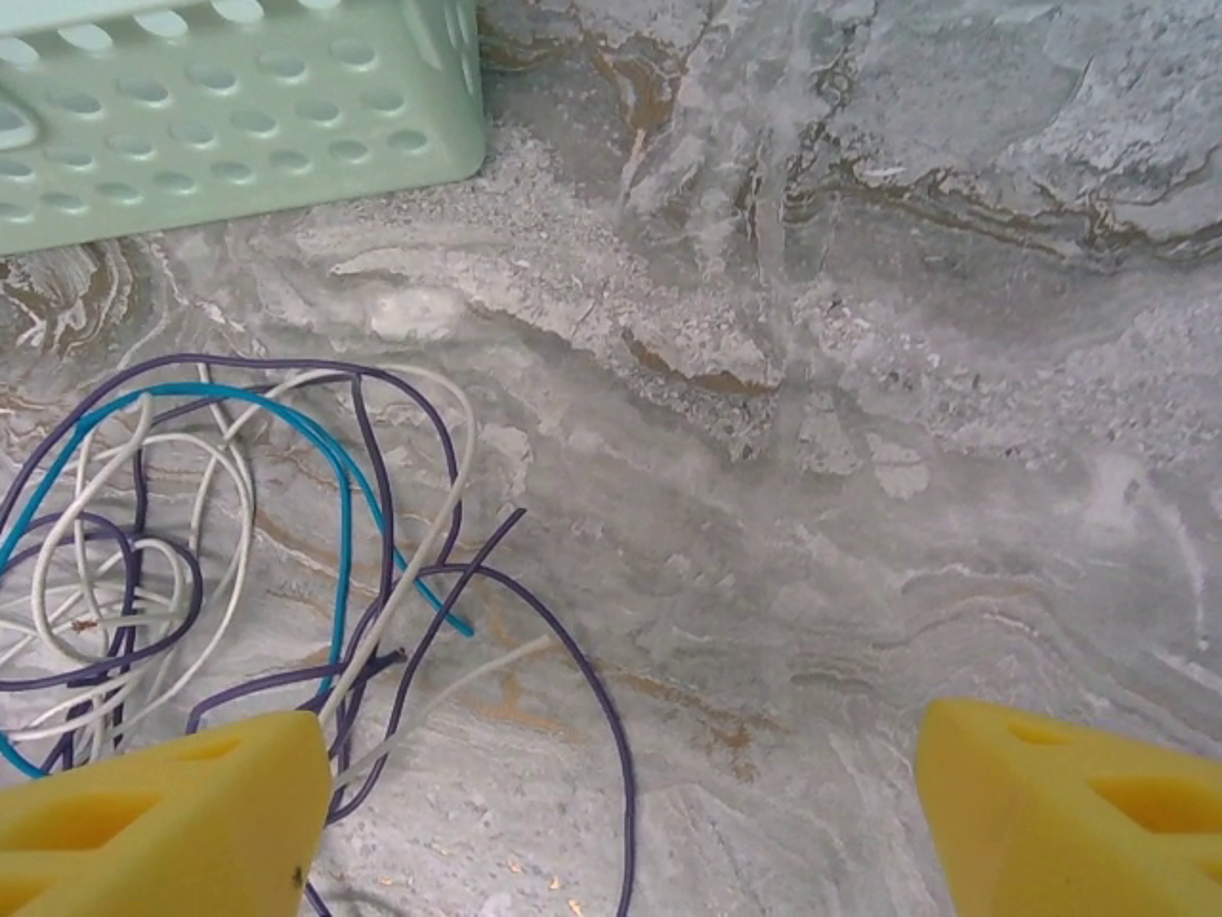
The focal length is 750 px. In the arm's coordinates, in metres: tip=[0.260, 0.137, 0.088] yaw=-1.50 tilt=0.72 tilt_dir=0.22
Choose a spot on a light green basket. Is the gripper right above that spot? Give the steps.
Light green basket: pixel (155, 115)
Where the gripper would land: (664, 706)
Offset right in the image: about -0.098 m
Offset up in the image: about 0.121 m
Image right, in the arm's axes = (cos(yaw), sin(yaw)) = (cos(-1.50), sin(-1.50)) = (0.071, -0.997)
Image up, in the arm's axes = (-sin(yaw), cos(yaw)) = (0.997, 0.071)
Move = offset right * image right + offset up * image up = -0.098 * (0.071, -0.997) + 0.121 * (0.997, 0.071) = (0.114, 0.106) m
New position = tip + move = (0.260, 0.137) + (0.114, 0.106) = (0.374, 0.243) m
Distance to move = sqrt(0.114^2 + 0.106^2) = 0.156 m
Lined up (within 0.02 m)? 0.156 >= 0.02, so no
